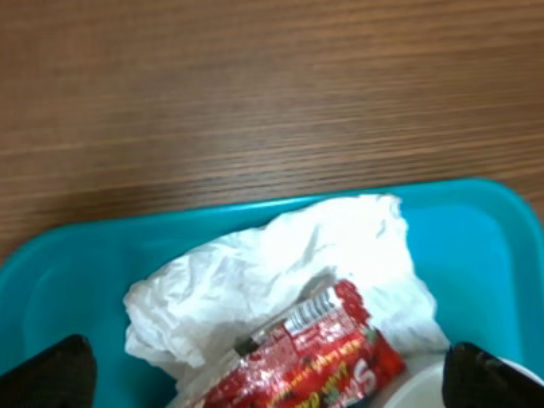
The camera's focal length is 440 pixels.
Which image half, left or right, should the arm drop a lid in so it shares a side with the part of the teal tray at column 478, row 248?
right
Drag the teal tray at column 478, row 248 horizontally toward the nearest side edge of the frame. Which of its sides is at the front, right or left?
right
